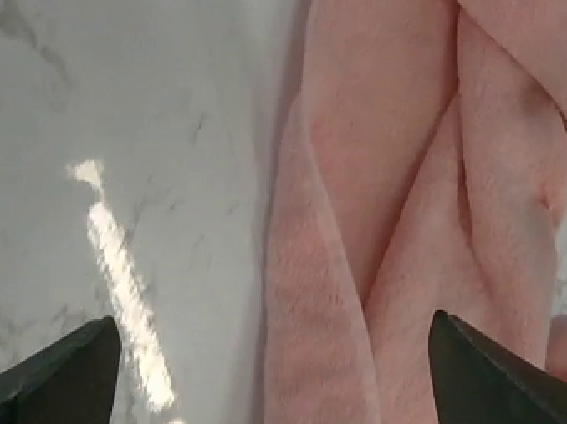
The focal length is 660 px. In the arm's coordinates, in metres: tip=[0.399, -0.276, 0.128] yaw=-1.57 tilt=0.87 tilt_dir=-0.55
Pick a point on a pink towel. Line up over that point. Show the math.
Pink towel: pixel (452, 106)
Spot straight below the gripper: (114, 258)
Offset right in the picture ≈ 0.155 m
Offset up in the picture ≈ 0.058 m
Picture right, in the arm's axes = (cos(yaw), sin(yaw)) = (cos(-1.57), sin(-1.57)) = (0.001, -1.000)
Picture up, in the arm's axes = (-sin(yaw), cos(yaw)) = (1.000, 0.001)
Move = offset right × picture right + offset up × picture up = 0.155 × (0.001, -1.000) + 0.058 × (1.000, 0.001) = (0.058, -0.155) m
Target = tip + move = (0.399, -0.276) + (0.058, -0.155) = (0.457, -0.431) m
Distance to move = √(0.058² + (-0.155)²) = 0.165 m
Lined up already (within 0.02 m)? 0.165 ≥ 0.02, so no
